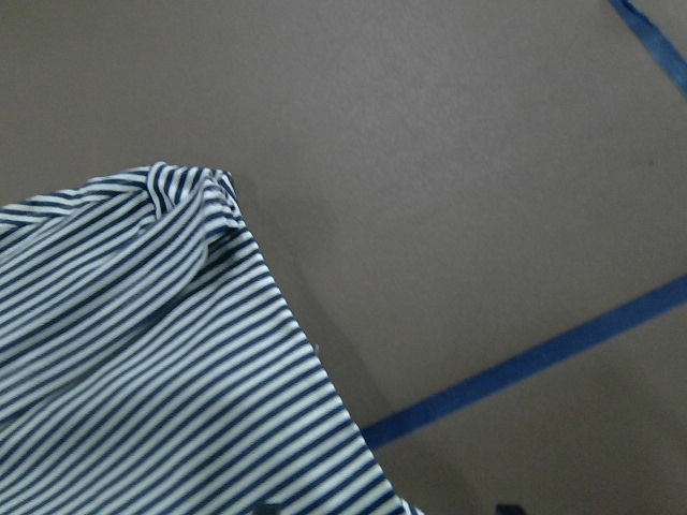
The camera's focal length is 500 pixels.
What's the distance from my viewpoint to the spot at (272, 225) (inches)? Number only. 9.5
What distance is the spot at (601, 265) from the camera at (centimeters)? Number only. 20.7
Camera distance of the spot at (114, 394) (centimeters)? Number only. 23.0
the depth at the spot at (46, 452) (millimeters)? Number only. 233
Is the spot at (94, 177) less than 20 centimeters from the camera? No
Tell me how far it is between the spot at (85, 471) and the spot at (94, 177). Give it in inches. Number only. 5.9
